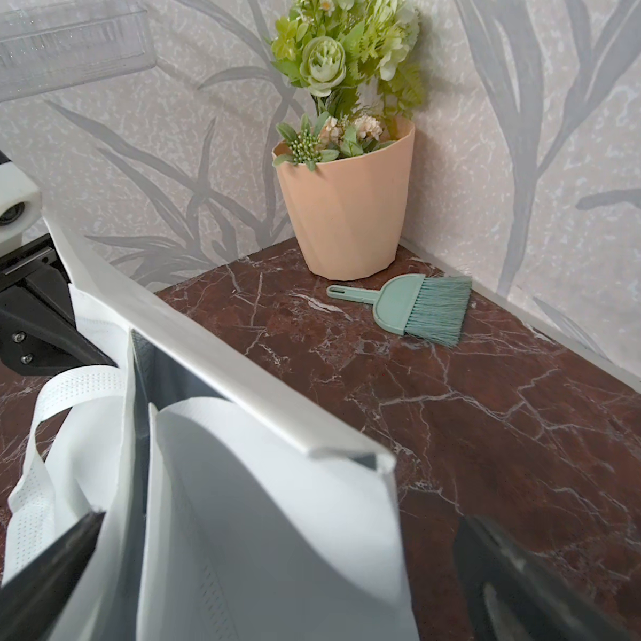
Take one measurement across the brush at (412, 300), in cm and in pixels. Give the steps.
Real size ~ 15.4 cm
Endpoints: (354, 287), (465, 313)
Apparent size = sqrt((465 - 354)**2 + (313 - 287)**2) = 114 px
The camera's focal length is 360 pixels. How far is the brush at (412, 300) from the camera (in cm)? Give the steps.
Depth = focal length * real size / apparent size = 360 * 15.4 / 114 = 48.6 cm
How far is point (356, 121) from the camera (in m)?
0.481
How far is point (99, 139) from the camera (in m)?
0.588
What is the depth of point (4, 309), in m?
0.220
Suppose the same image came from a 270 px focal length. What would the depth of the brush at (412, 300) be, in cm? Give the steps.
Depth = focal length * real size / apparent size = 270 * 15.4 / 114 = 36.5 cm
